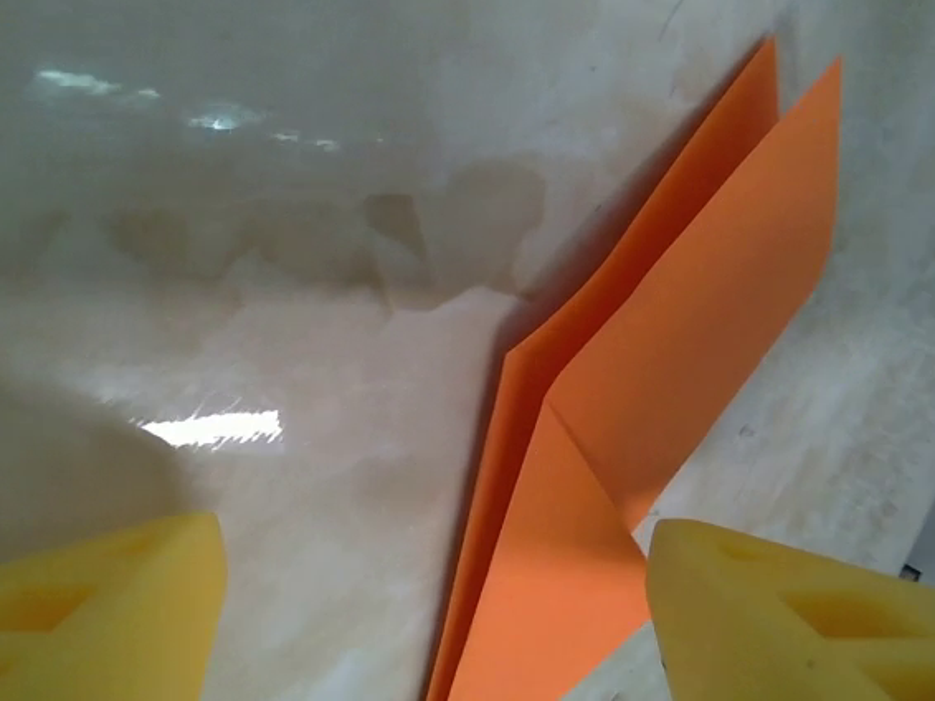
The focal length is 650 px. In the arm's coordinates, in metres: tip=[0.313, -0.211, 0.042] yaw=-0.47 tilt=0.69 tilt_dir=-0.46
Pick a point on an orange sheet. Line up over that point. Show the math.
Orange sheet: at (620, 382)
Spot straight below the gripper: (337, 455)
Error right in the picture ≈ 0.074 m
Error up in the picture ≈ -0.012 m (measured parallel to the ground, though from here the point appears above the landing spot)
Picture right, in the arm's axes = (cos(yaw), sin(yaw)) = (cos(-0.47), sin(-0.47)) = (0.892, -0.453)
Picture up, in the arm's axes = (-sin(yaw), cos(yaw)) = (0.453, 0.892)
Move = error right × picture right + error up × picture up = 0.074 × (0.892, -0.453) + (-0.012) × (0.453, 0.892) = (0.061, -0.044) m
New position = tip + move = (0.313, -0.211) + (0.061, -0.044) = (0.374, -0.255) m
Length of the move = √(0.061² + (-0.044)²) = 0.075 m
Lined up before the move (within 0.02 m)? 0.075 ≥ 0.02, so no
